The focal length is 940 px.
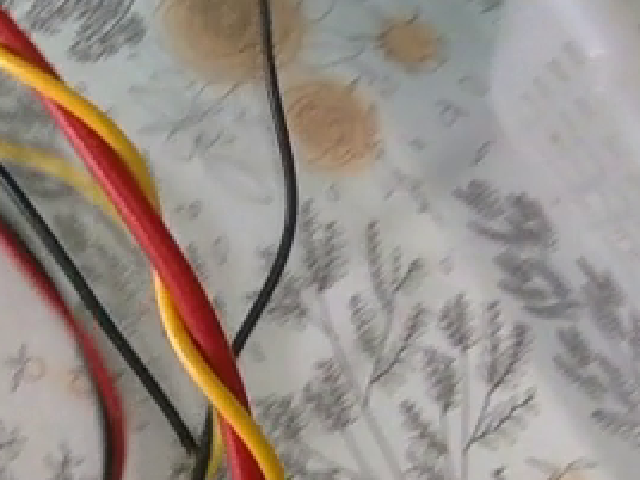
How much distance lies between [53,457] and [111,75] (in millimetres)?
104

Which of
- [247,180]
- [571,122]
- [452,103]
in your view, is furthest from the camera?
[452,103]

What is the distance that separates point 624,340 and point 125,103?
0.157 m

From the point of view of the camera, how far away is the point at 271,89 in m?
0.266

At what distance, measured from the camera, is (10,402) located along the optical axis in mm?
230

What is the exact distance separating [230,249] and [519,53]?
0.090m

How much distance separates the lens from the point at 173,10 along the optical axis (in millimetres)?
266

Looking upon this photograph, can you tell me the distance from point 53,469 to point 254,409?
53 millimetres

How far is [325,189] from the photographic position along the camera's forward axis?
0.866 ft

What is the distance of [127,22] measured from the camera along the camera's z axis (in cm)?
26.2

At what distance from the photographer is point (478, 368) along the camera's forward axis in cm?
26.2

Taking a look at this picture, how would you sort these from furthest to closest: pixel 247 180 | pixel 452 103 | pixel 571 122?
1. pixel 452 103
2. pixel 247 180
3. pixel 571 122

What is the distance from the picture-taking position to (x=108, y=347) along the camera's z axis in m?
0.239

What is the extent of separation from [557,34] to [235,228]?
9.9 cm

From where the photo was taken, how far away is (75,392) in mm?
234

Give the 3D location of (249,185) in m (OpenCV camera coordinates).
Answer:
(-0.020, -0.015, 0.259)

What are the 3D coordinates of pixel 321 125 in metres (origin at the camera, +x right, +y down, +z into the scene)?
(0.000, -0.033, 0.268)

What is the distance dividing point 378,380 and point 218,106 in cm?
8.8

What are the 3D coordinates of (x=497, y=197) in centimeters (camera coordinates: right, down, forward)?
(5.1, -1.3, 27.6)

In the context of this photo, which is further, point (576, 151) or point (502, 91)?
point (502, 91)

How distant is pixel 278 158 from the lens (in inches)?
10.34

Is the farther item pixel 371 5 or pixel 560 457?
pixel 371 5

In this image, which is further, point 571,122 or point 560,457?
point 560,457
